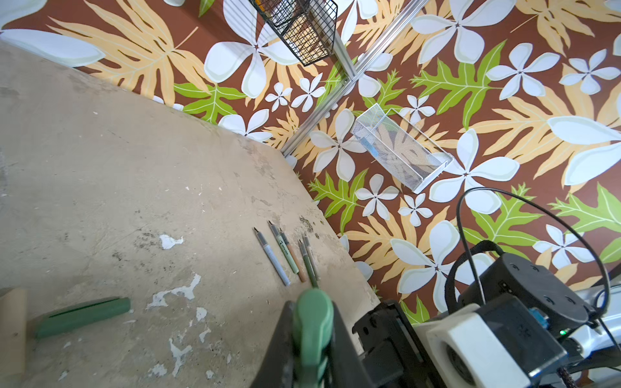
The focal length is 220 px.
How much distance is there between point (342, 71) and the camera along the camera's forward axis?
2.608 feet

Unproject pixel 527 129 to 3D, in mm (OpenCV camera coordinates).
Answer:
(584, -155, 581)

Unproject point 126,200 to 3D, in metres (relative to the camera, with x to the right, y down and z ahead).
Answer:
(-0.236, 0.011, 0.282)

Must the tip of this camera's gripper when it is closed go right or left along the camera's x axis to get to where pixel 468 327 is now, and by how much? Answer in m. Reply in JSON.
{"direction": "right", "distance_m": 0.080}

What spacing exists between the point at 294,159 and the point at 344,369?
35.77 inches

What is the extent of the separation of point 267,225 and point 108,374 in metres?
0.319

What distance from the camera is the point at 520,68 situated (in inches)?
23.50

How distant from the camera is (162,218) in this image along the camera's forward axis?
30.5 cm

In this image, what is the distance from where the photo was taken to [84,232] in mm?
227

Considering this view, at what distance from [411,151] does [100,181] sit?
2.470 feet

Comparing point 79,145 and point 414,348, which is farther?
point 79,145

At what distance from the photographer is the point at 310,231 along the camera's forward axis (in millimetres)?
617

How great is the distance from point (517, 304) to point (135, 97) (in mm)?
593

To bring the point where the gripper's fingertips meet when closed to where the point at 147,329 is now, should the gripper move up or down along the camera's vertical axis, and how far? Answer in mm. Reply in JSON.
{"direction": "down", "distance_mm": 78}

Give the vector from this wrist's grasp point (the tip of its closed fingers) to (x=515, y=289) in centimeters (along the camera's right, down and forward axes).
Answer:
(15.8, 1.9, 7.2)

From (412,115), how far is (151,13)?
2.335 feet

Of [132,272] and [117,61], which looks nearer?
[132,272]

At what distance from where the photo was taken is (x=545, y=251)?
55.1 centimetres

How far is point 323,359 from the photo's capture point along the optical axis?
0.063 metres

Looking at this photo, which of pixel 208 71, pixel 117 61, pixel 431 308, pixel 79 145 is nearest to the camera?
pixel 79 145

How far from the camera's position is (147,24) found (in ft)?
1.311

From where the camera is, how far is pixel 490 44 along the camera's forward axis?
63.4 centimetres

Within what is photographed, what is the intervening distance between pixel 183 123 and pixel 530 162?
877mm

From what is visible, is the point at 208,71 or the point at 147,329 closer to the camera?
the point at 147,329

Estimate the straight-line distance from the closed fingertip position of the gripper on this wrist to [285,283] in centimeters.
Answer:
32.8

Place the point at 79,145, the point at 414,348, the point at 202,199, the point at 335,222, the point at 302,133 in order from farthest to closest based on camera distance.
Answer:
1. the point at 302,133
2. the point at 335,222
3. the point at 202,199
4. the point at 79,145
5. the point at 414,348

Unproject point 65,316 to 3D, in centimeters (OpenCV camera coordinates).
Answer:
(-19.6, 9.4, 17.5)
